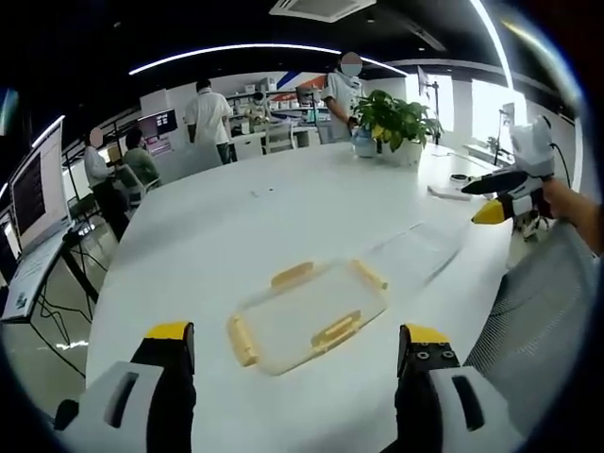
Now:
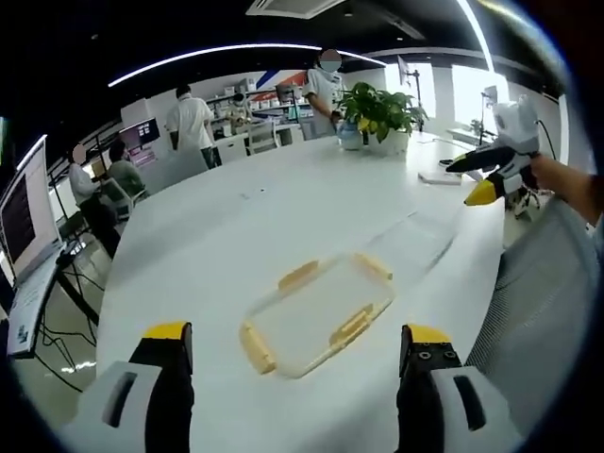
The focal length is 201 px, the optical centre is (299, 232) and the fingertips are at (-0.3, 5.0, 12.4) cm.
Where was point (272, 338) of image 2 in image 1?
[259, 333]
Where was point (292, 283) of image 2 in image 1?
[285, 282]
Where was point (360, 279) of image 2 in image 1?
[355, 285]
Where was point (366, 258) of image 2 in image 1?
[362, 265]
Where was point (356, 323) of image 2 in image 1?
[341, 328]
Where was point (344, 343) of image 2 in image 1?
[328, 346]
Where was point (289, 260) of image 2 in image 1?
[286, 259]
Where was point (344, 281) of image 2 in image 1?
[339, 285]
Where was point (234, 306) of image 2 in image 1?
[228, 298]
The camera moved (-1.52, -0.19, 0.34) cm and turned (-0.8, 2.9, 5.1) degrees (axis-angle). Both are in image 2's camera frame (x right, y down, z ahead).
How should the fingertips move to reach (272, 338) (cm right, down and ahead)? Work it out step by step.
In image 1: (259, 333)
Lens distortion: noticeable, but triangulation still works here
Corrected for the turn = (259, 333) rotated by (0.8, -2.9, -5.1) degrees = (258, 334)
Shift in x = 258 - 272 = -14 px
Pixels from centre = 258 - 299 = -41 px
Depth = (focal length × move right - pixels from centre × move ahead) / shift = (201 × (-1.52) - (-41) × 0.34) / (-14) = (-305.52 - (-13.94)) / (-14) = -291.58 / (-14) = 20.8 cm
Right of the camera ≈ -3.2 cm
Down from the camera ≈ 12.2 cm
Offset = (right, down, depth) - fingertips = (-3.2, 12.2, 20.8) - (-0.3, 5.0, 12.4) = (-2.9, 7.2, 8.4) cm
Would the fingertips close on that exact spot? no
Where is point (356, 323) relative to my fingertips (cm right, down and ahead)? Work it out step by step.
In image 1: (341, 328)
Lens distortion: small
Corrected for the turn = (341, 328) rotated by (0.8, -2.9, -5.1) degrees = (338, 320)
Shift in x = 338 - 356 = -18 px
Pixels from centre = 338 - 299 = 39 px
Depth = (focal length × move right - pixels from centre × move ahead) / shift = (201 × (-1.52) - 39 × 0.34) / (-18) = (-305.52 - 13.26) / (-18) = -318.78 / (-18) = 17.7 cm
Right of the camera ≈ 5.6 cm
Down from the camera ≈ 8.9 cm
Offset = (right, down, depth) - fingertips = (5.6, 8.9, 17.7) - (-0.3, 5.0, 12.4) = (5.9, 3.9, 5.3) cm
Would the fingertips close on that exact spot? no
